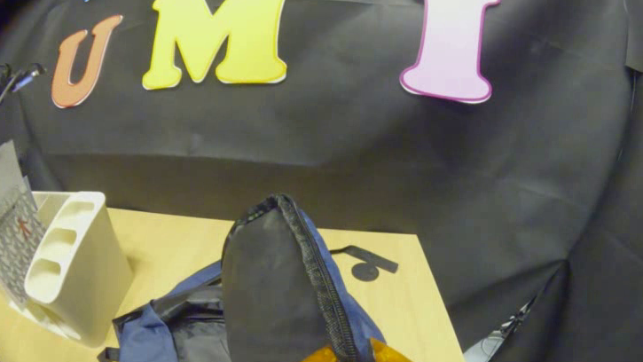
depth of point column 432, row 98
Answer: Roughly 49.1 centimeters from the viewpoint.
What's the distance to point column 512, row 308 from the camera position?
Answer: I'd say 65.7 centimeters.
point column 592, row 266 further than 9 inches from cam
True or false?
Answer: True.
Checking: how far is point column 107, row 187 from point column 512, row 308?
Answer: Close to 127.9 centimeters.
